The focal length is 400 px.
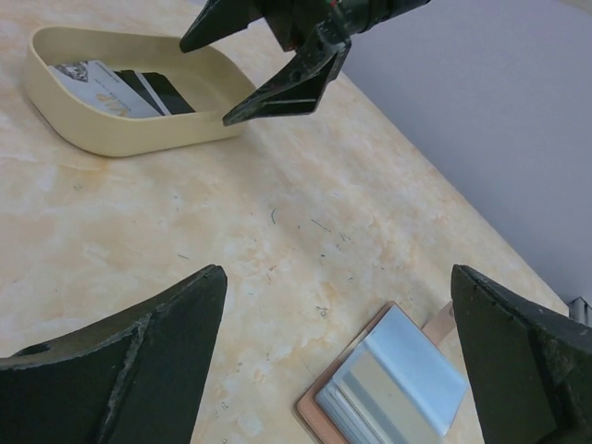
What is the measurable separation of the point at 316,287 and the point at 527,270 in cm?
45.8

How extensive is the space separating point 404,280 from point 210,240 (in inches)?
8.37

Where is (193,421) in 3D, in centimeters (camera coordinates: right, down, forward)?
(-3.0, 6.0, 12.2)

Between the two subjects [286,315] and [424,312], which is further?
[424,312]

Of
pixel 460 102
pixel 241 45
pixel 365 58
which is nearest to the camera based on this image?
pixel 241 45

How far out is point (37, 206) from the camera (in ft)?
0.85

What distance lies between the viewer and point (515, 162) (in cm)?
67.1

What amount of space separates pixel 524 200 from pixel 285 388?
0.61 meters

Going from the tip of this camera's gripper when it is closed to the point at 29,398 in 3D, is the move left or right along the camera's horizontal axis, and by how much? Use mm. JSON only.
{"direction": "left", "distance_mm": 53}

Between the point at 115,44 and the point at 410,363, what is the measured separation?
36.6 cm

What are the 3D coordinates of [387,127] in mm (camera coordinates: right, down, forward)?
(158, -163, 678)

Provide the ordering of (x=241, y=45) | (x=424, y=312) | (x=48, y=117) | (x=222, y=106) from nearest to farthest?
1. (x=48, y=117)
2. (x=424, y=312)
3. (x=222, y=106)
4. (x=241, y=45)

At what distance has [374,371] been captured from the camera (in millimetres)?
296

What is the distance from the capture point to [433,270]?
0.46m

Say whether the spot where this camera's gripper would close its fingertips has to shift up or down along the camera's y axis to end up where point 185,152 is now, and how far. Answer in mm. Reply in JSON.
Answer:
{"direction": "up", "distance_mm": 81}

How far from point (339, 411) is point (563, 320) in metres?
0.20

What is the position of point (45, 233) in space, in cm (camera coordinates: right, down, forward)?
(-14.8, 0.7, 25.3)

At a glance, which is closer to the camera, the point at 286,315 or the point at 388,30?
the point at 286,315

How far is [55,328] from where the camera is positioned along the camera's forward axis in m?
0.22

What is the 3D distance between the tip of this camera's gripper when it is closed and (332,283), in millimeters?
210

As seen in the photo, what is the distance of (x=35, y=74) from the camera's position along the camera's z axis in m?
0.28

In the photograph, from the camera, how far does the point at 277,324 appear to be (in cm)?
29.7

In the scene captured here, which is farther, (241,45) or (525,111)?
(525,111)

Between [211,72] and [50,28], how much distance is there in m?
0.16

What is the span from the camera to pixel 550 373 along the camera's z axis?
7.4cm

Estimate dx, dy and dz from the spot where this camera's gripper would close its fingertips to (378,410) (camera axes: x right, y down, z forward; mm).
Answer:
(42, 110, 121)

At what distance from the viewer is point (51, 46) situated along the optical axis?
309 mm
